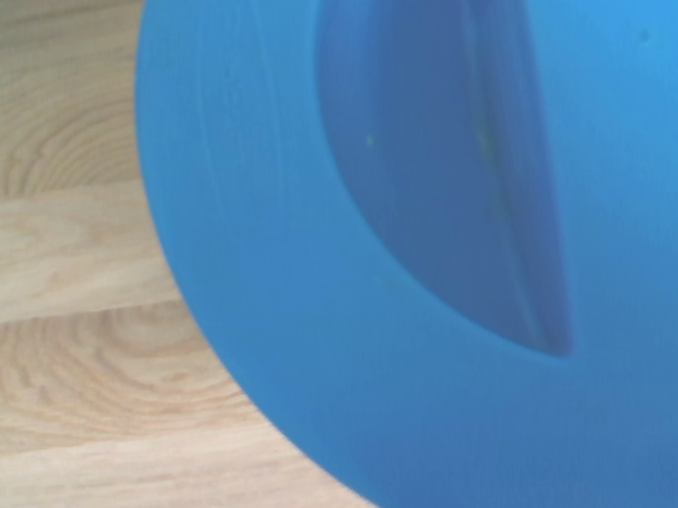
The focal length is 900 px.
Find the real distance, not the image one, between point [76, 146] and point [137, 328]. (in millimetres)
It comes to 78 millimetres.
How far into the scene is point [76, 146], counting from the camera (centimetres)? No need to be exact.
Point [76, 146] sits about 37 centimetres away.
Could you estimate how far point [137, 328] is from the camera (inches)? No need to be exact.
That's 14 inches.
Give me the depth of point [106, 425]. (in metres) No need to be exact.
The depth is 0.35 metres.
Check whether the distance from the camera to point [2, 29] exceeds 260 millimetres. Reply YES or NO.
YES
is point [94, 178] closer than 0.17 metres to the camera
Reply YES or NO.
NO
